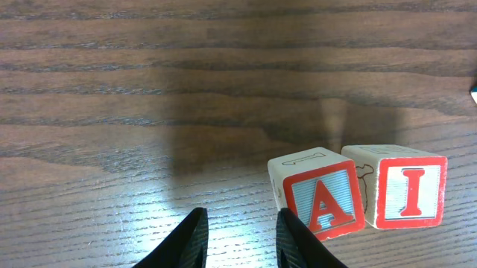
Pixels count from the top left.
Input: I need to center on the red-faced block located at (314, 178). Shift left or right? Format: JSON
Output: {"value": "right"}
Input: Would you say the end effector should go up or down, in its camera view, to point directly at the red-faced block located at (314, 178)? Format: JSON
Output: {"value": "up"}
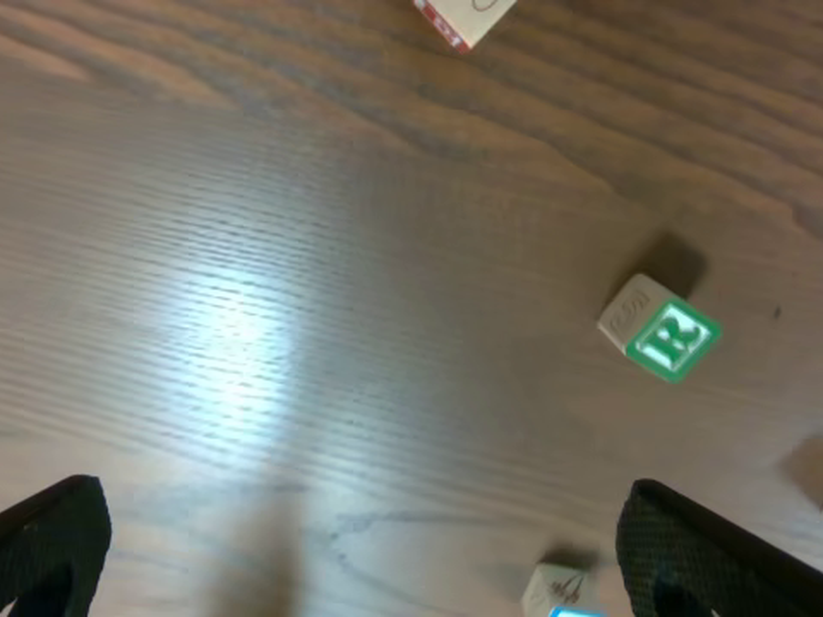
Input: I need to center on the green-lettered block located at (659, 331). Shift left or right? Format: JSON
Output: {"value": "right"}
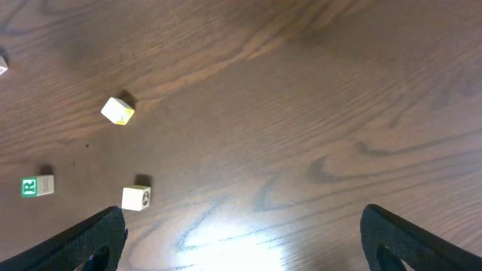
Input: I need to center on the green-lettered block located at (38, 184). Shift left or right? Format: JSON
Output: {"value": "left"}
